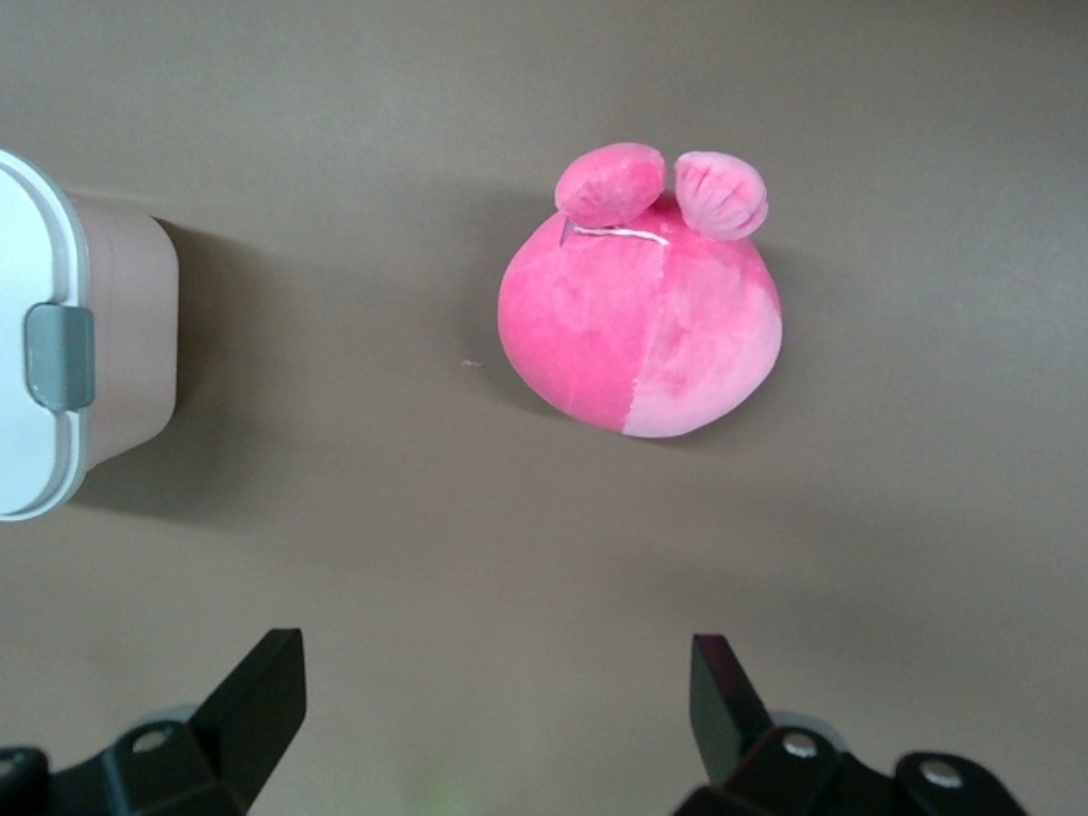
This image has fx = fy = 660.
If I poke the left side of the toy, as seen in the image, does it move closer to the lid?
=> No
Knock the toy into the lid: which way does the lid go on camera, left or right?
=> Left
